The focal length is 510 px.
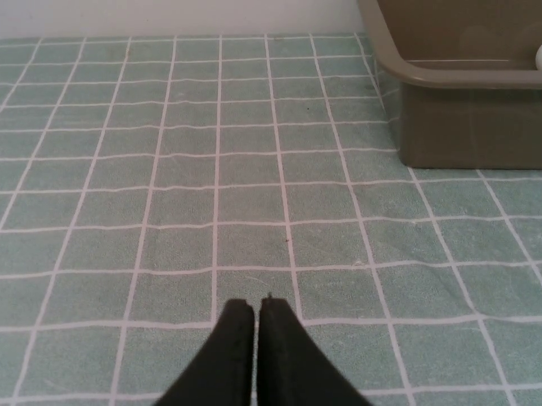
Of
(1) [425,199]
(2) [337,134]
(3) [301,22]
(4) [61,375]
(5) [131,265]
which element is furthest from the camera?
(3) [301,22]

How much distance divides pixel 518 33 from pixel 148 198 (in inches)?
15.05

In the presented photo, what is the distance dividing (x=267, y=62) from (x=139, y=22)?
14.7 cm

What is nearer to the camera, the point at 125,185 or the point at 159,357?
the point at 159,357

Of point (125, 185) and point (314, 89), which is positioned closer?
point (125, 185)

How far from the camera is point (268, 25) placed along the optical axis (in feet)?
1.78

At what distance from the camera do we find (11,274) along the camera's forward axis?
290 millimetres

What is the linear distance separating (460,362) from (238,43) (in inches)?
15.15

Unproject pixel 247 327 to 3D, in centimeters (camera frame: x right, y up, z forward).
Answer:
(-0.5, -2.4, 9.9)

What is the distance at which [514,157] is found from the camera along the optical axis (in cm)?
36.7

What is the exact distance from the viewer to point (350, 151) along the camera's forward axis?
0.39 metres

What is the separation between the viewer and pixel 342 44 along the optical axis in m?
0.53

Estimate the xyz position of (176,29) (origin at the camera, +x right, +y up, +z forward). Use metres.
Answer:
(-0.099, 0.184, 0.538)

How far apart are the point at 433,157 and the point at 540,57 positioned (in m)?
0.19

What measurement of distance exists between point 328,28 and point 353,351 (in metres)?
0.39

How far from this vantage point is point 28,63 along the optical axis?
1.592 feet

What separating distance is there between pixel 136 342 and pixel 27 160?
0.614 ft

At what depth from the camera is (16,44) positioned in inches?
20.20

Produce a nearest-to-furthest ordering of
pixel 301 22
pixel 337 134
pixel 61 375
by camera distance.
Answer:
pixel 61 375, pixel 337 134, pixel 301 22

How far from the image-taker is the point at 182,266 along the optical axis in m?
0.30

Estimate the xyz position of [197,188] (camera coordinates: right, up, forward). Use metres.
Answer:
(-0.051, 0.010, 0.354)

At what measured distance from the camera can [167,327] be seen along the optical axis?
0.27 m

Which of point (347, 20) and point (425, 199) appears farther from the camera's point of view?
point (347, 20)
